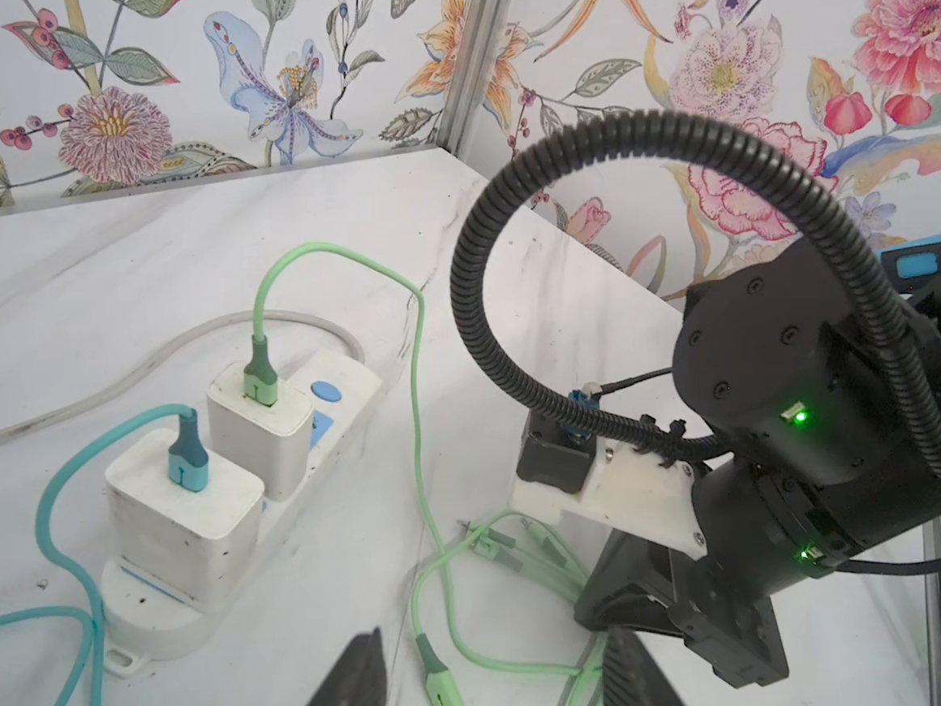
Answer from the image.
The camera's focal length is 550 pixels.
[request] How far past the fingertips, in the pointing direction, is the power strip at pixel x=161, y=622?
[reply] Roughly 9.7 centimetres ahead of the tips.
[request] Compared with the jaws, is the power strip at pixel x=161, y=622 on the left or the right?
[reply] Going by the photo, left.
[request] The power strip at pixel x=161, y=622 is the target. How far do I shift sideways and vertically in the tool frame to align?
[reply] Move the gripper 14.3 centimetres left and 11.2 centimetres down.
